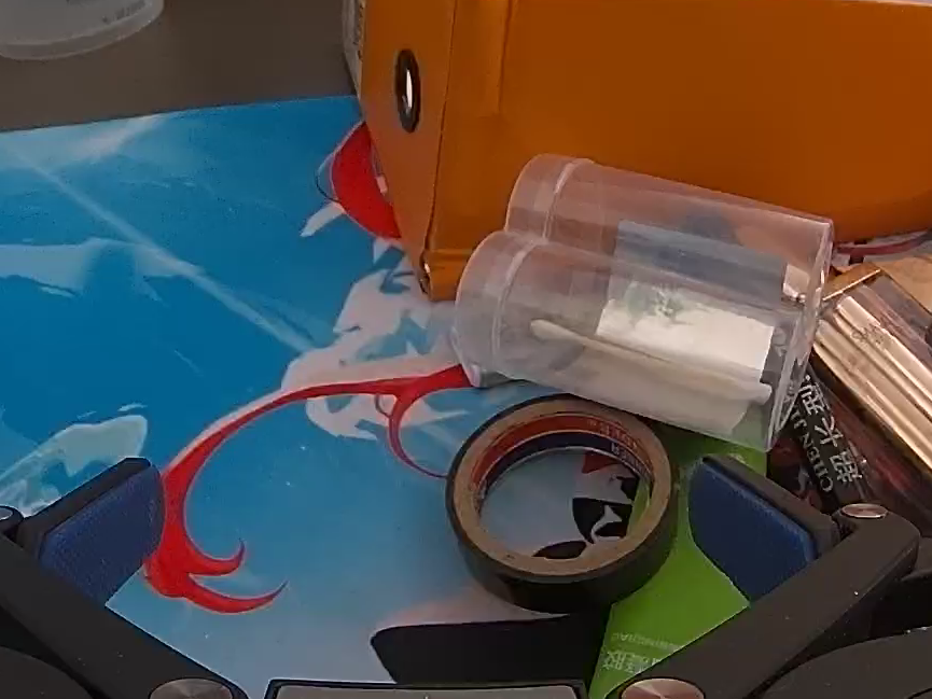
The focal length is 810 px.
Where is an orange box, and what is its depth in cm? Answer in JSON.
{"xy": [765, 32], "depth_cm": 22.1}
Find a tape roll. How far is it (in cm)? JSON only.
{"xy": [598, 577], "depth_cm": 16.5}
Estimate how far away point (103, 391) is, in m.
0.227
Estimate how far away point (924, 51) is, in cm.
23.8
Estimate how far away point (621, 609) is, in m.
0.172
